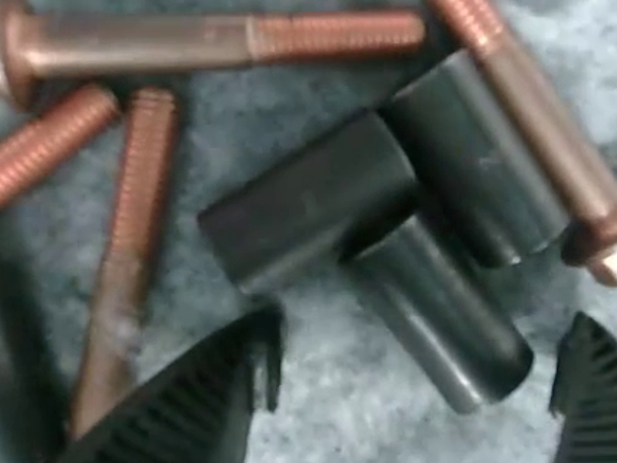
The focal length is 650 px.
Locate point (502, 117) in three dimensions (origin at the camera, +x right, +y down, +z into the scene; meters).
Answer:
(0.030, -0.018, 0.100)

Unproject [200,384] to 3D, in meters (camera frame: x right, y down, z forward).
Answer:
(-0.016, 0.023, 0.099)

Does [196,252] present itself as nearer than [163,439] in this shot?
No

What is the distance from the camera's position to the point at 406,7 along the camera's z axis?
0.352 feet

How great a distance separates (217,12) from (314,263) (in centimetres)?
4.4

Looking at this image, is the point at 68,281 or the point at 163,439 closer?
the point at 163,439

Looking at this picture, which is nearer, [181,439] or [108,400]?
[181,439]

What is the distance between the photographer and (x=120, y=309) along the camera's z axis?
111 mm

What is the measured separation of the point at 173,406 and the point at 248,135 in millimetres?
45

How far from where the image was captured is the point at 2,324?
0.11 meters

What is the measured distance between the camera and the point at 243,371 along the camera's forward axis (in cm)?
10.3

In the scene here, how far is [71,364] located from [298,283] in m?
0.04

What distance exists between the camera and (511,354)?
0.11m

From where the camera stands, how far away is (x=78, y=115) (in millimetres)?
105

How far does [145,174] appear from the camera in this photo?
10.6cm

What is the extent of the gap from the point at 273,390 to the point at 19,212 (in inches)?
2.05

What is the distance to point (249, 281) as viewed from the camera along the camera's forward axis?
0.10m

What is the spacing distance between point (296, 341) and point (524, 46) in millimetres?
63

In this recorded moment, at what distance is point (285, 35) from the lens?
101 mm

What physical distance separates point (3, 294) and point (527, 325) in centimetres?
9.0

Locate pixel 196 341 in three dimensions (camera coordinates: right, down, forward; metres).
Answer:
(-0.019, 0.019, 0.115)
